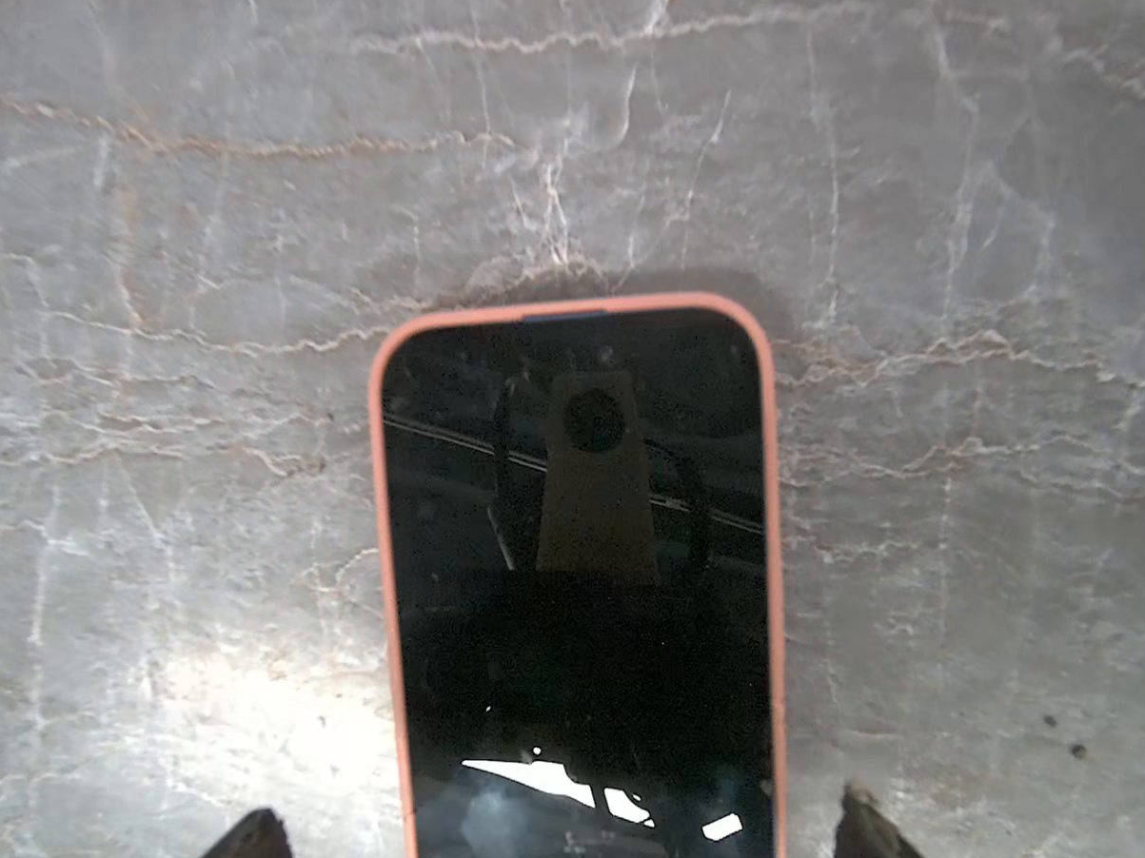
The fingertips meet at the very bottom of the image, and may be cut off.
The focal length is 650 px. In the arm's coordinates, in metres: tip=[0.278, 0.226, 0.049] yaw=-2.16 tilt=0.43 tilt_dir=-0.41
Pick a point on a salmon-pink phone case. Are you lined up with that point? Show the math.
Salmon-pink phone case: pixel (586, 675)
Spot straight below the gripper: (563, 737)
Error right in the picture: about 0.005 m
Error up in the picture: about 0.013 m
Picture right, in the arm's axes = (cos(yaw), sin(yaw)) = (cos(-2.16), sin(-2.16)) = (-0.556, -0.831)
Picture up, in the arm's axes = (-sin(yaw), cos(yaw)) = (0.831, -0.556)
Move = error right * picture right + error up * picture up = 0.005 * (-0.556, -0.831) + 0.013 * (0.831, -0.556) = (0.008, -0.011) m
Target = tip + move = (0.278, 0.226) + (0.008, -0.011) = (0.286, 0.215) m
Distance to move = sqrt(0.008^2 + (-0.011)^2) = 0.014 m
Lined up (within 0.02 m)? 0.014 < 0.02, so yes
